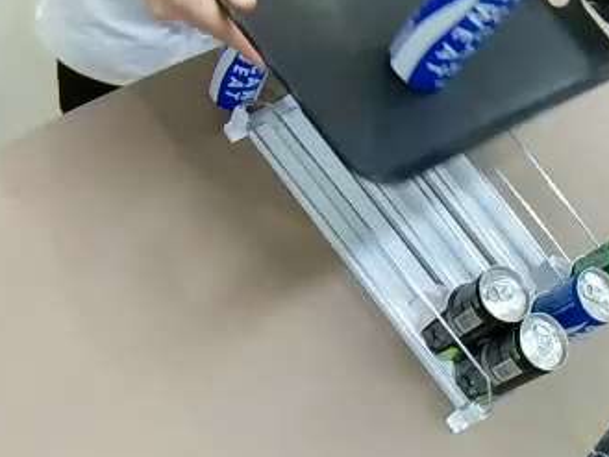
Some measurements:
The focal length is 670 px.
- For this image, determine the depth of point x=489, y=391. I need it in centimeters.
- Approximately 57.7 centimeters.
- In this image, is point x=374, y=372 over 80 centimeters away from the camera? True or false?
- False.
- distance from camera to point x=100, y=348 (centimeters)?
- Approximately 54.5 centimeters.
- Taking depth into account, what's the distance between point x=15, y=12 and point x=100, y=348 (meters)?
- Approximately 1.531 meters.
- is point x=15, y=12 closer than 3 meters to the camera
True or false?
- True.
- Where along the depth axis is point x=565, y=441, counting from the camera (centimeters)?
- Approximately 63.9 centimeters.
